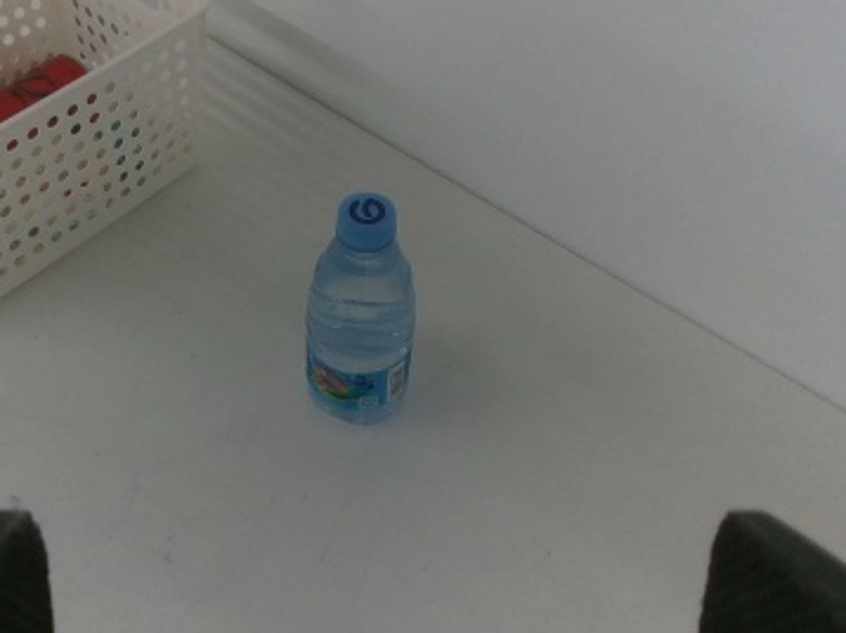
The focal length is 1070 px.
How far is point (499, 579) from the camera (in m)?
0.601
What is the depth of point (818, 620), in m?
0.093
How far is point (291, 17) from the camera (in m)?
0.824
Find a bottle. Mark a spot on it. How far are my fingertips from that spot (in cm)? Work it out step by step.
Where the fingertips would meet: pixel (369, 600), depth ≈ 11.9 cm
Bottle: pixel (362, 275), depth ≈ 57.0 cm
Ahead = object depth − fingertip depth = 57.0 − 11.9 = 45.1 cm
Right of the fingertips ≈ 2.4 cm
Down from the fingertips ≈ -5.2 cm
Straight-line distance = √(ahead² + right² + down²) = √(45.1² + 2.4² + (-5.2)²) = 45.5 cm
